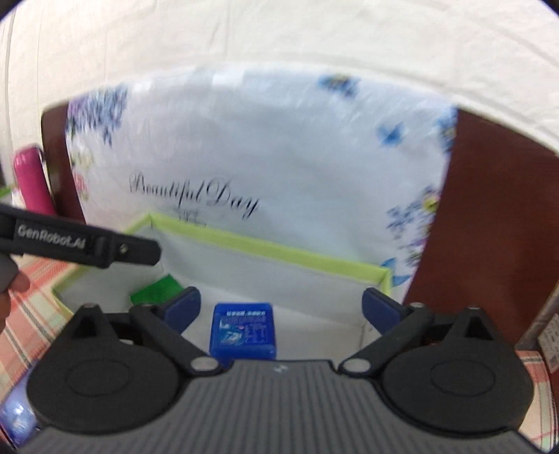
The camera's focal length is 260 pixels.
<question>depth of the surface at <372, 86>
a) 9.0 cm b) 16.5 cm</question>
<answer>b</answer>
<question>Looking at this photo, what's the depth of the surface at <420, 109>?
a) 10.9 cm b) 15.7 cm</question>
<answer>b</answer>
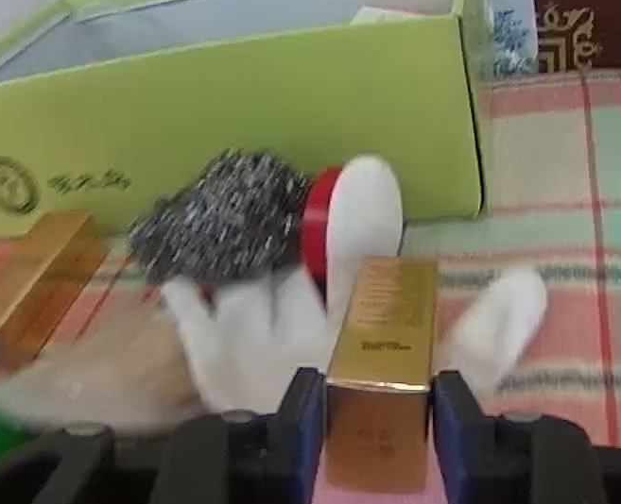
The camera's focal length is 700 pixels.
<question>depth of the surface at <598, 321>
a) 46.4 cm b) 22.4 cm c) 10.8 cm d) 96.2 cm</question>
<answer>b</answer>
<question>Looking at this photo, what's the depth of the surface at <219, 210>?
a) 12.0 cm b) 50.7 cm c) 24.6 cm</question>
<answer>c</answer>
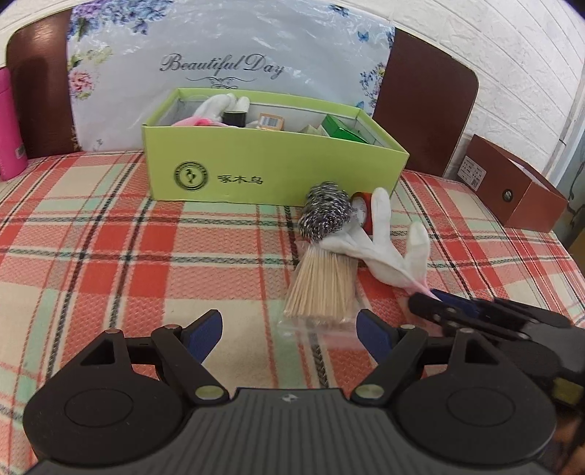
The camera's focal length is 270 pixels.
<question>depth of the surface at <150, 462>
a) 3.4 cm b) 14.7 cm c) 7.1 cm</question>
<answer>a</answer>
<question>Looking at this photo, what's the depth of the surface at <301, 359>?
a) 18.1 cm b) 8.3 cm c) 39.3 cm</question>
<answer>a</answer>
